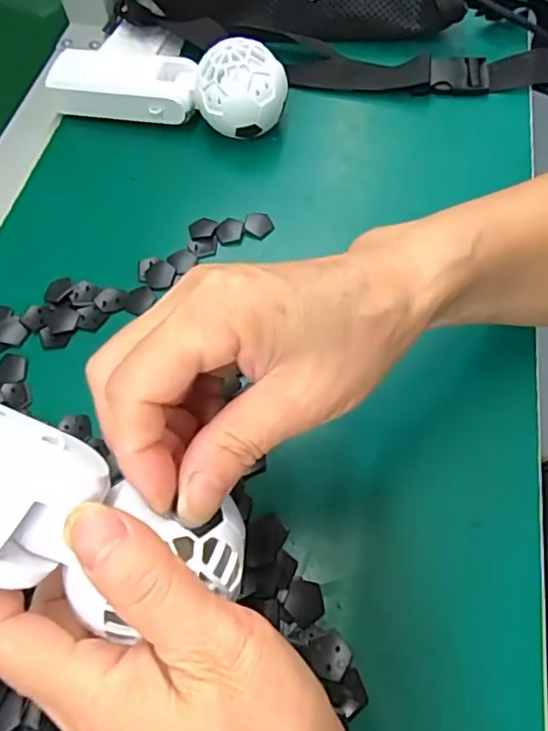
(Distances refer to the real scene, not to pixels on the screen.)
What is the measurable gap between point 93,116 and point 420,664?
404mm

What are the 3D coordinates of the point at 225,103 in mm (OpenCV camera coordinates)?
(-32, -175, 364)

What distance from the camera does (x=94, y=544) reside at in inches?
6.73

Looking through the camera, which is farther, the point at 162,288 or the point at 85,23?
the point at 85,23

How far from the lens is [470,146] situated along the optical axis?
0.397 m

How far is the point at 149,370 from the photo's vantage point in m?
0.169

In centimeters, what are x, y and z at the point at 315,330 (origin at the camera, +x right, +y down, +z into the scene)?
(1.3, -1.2, 17.9)

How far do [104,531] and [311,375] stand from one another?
78 millimetres

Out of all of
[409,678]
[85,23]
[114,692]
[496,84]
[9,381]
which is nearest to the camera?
[114,692]

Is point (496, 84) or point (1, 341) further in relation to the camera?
point (496, 84)

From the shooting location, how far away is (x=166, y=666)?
0.170m

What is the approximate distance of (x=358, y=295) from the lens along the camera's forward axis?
0.188 m

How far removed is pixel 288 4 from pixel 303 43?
0.031 metres

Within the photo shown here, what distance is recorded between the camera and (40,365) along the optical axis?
1.084ft

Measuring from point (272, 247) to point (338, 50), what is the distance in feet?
0.652

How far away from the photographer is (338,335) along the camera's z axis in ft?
0.598

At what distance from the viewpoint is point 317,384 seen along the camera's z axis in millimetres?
184

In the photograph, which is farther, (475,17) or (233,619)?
(475,17)

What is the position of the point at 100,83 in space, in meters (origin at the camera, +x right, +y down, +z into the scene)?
(-0.122, -0.199, 0.389)

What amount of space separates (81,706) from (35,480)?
0.064 m

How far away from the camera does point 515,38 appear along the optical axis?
17.32 inches

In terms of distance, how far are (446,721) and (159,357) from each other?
0.669ft

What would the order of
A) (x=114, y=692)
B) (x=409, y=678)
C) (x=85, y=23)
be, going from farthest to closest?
(x=85, y=23) > (x=409, y=678) > (x=114, y=692)
